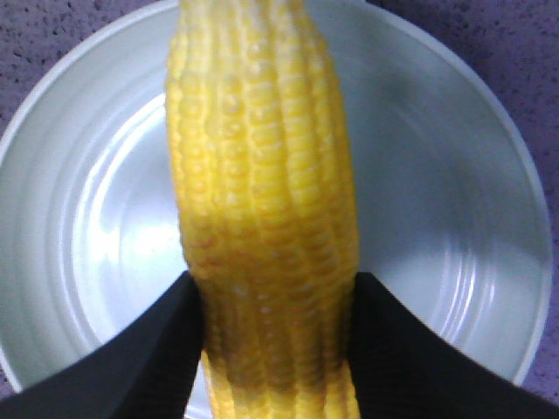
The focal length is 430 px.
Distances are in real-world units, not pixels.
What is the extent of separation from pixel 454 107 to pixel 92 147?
128 millimetres

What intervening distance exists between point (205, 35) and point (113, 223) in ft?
0.333

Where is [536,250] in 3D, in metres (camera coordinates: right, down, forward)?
(0.087, 0.019, 0.149)

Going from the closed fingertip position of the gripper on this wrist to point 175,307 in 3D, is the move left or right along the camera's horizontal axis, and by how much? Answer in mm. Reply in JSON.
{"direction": "left", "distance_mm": 22}

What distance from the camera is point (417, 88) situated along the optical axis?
0.487 ft

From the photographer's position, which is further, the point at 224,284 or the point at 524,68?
the point at 524,68

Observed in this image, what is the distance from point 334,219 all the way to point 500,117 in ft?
0.254

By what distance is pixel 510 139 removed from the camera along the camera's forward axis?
0.141 meters

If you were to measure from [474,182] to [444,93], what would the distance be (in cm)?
3.4

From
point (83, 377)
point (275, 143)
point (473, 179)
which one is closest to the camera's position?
point (83, 377)

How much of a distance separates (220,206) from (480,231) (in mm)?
111

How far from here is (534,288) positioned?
15.2cm

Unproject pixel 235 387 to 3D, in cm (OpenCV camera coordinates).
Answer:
(-1.1, 4.7, 10.6)

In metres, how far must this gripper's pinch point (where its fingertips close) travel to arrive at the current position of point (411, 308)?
0.074

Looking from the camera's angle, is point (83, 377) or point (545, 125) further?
point (545, 125)

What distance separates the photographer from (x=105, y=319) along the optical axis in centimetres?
17.4

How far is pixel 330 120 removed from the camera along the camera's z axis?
0.308 feet

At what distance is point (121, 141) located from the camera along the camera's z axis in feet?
0.520

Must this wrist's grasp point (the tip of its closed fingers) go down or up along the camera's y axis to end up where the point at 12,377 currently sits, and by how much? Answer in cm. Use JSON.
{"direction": "down", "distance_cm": 3.6}

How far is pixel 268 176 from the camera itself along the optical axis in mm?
89

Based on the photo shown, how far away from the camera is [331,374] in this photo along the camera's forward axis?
0.108m

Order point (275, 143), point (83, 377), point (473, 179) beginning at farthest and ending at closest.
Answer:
point (473, 179) → point (275, 143) → point (83, 377)

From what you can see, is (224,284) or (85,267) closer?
(224,284)

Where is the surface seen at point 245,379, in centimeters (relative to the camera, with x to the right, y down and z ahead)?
(-0.8, 4.4, 10.4)

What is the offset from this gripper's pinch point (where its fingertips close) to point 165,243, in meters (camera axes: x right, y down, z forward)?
(-0.045, -0.011, 0.047)

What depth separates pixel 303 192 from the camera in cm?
9.2

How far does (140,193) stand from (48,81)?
48 mm
